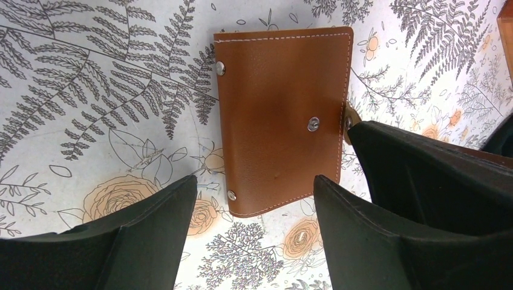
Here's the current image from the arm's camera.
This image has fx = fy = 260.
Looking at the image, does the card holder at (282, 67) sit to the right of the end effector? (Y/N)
Y
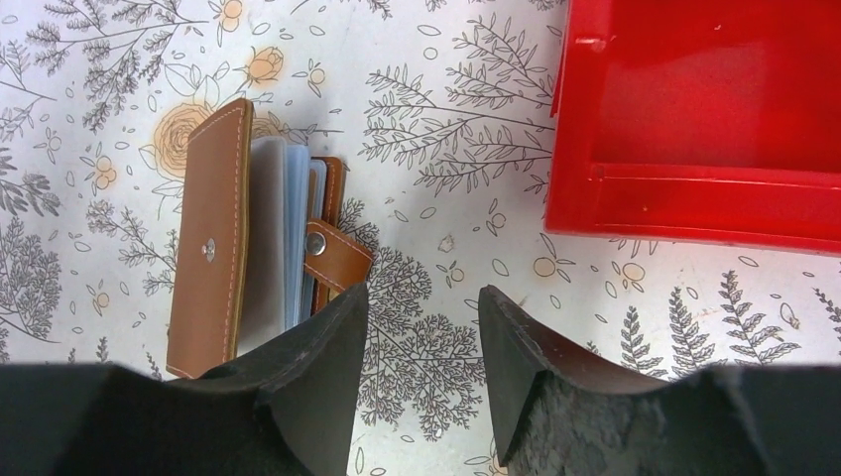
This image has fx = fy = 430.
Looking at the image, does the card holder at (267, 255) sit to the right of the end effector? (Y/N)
N
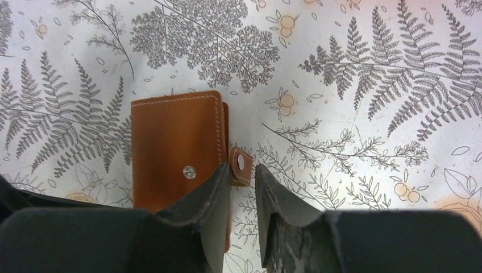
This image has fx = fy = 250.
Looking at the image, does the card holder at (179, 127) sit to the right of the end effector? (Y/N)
N
